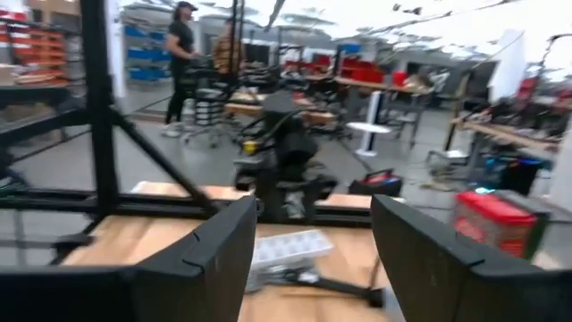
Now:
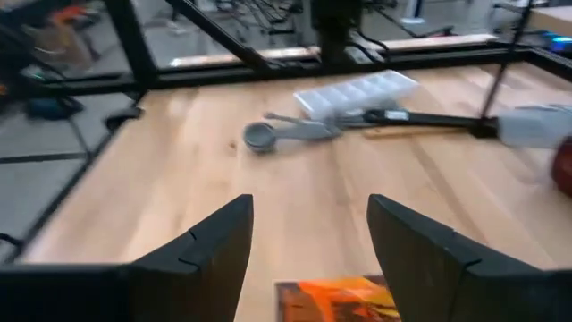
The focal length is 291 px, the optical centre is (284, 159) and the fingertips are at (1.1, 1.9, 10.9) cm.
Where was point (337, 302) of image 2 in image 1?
out of view
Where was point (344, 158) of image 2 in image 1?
[259, 314]
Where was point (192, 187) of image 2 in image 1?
out of view
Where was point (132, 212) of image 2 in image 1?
out of view
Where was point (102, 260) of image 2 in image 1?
out of view
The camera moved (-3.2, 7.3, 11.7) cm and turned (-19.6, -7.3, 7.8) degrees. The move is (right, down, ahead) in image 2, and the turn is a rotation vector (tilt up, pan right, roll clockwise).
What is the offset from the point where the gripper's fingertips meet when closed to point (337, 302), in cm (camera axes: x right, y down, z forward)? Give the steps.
Match in image 1: out of view, so can't triangulate
Estimated depth ~ 19.7 cm
Right of the camera = (x - centre x) * depth / focal length = (337 - 284) * 19.7 / 291 = 3.6 cm
Down from the camera = (y - centre y) * depth / focal length = (302 - 159) * 19.7 / 291 = 9.7 cm
From the fingertips = (right, down, depth) - fingertips = (3.6, 9.7, 19.7) - (1.1, 1.9, 10.9) = (2.5, 7.8, 8.8) cm
Between the fingers? no
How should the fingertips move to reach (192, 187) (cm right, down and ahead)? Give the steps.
Match in image 1: out of view, so can't triangulate
Estimated depth ~ 32.8 cm
Right of the camera = (x - centre x) * depth / focal length = (192 - 284) * 32.8 / 291 = -10.4 cm
Down from the camera = (y - centre y) * depth / focal length = (187 - 159) * 32.8 / 291 = 3.2 cm
From the fingertips = (right, down, depth) - fingertips = (-10.4, 3.2, 32.8) - (1.1, 1.9, 10.9) = (-11.5, 1.3, 21.9) cm
Between the fingers? no
